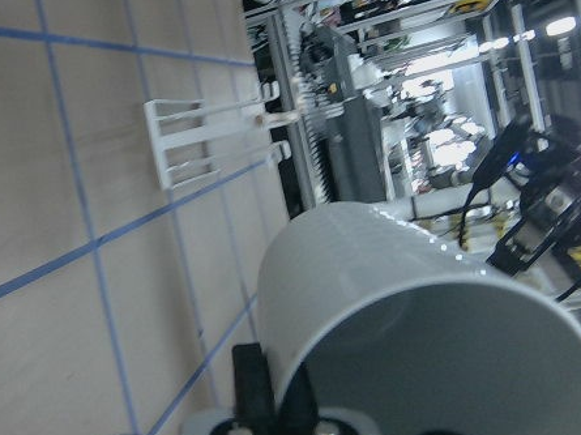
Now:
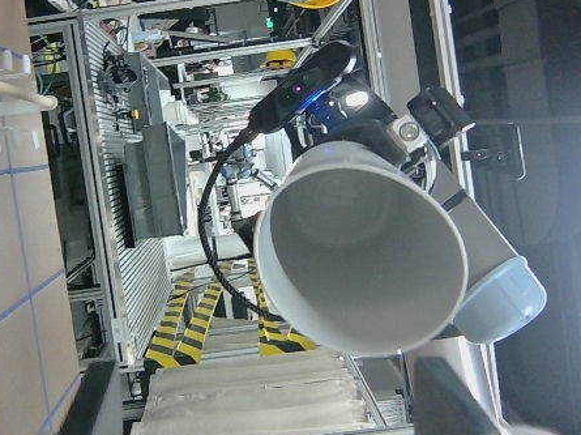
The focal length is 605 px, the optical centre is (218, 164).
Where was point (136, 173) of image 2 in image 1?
[339, 145]
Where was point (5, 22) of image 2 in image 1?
[234, 36]
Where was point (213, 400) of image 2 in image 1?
hidden
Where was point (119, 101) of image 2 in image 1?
[317, 77]
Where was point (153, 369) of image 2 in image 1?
hidden
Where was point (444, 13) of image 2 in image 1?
out of view
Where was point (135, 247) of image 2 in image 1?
hidden
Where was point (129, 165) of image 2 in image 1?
[332, 138]
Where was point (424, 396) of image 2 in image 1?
on the gripper
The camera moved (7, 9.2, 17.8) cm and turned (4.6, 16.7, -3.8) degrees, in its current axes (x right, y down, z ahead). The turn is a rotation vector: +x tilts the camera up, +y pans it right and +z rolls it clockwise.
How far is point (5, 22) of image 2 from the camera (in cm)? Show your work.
Match in image 1: (234, 36)
Lens distortion: small
Without the rotation = (234, 36) rotated by (-4.6, -16.7, 3.8) degrees = (62, 78)
Parallax in x = 62 - 5 = 57 px
Pixels from centre = 62 - 218 = -156 px
Depth = (focal length * move right - pixels from centre * move ahead) / parallax = (605 * 7 - (-156) * 17.8) / 57 = (4235 - (-2776.8)) / 57 = 7011.8 / 57 = 123.0 cm
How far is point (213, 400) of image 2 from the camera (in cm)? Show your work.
Match in image 1: hidden, so can't triangulate
Estimated depth: about 208.8 cm
